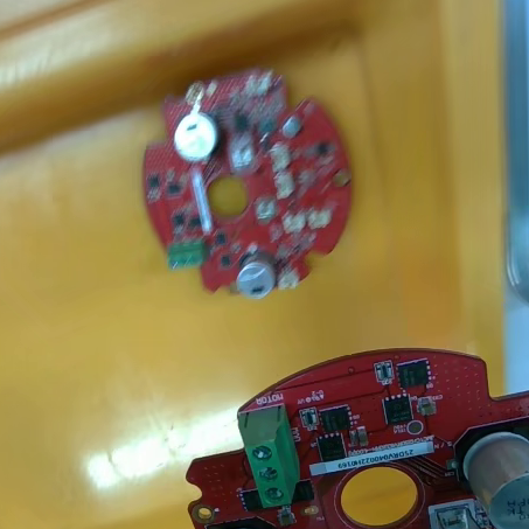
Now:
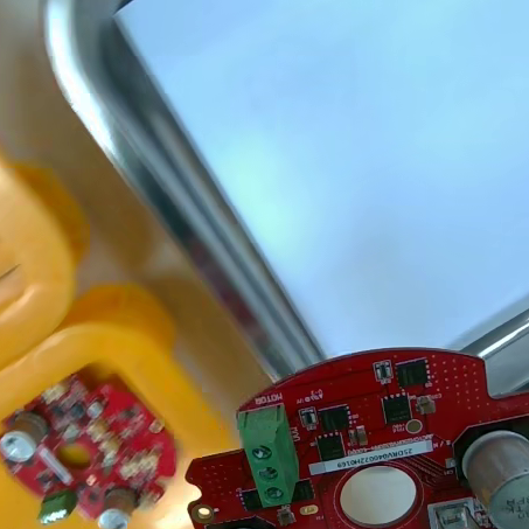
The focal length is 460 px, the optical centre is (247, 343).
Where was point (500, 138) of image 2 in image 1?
out of view
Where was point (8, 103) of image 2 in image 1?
out of view
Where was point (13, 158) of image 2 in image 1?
out of view
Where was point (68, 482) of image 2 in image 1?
[205, 230]
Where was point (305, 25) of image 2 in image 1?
out of view
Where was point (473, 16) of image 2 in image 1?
out of view
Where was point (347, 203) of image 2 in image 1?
out of view
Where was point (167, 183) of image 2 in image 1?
out of view
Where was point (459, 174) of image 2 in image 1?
out of view
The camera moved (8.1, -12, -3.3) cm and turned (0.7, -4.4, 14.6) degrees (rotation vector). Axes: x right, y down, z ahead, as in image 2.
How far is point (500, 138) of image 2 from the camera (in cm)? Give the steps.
Same point in image 1: out of view, so can't triangulate
Estimated depth: about 20.5 cm
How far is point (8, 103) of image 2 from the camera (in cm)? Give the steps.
Same point in image 1: out of view, so can't triangulate
Estimated depth: about 17.5 cm
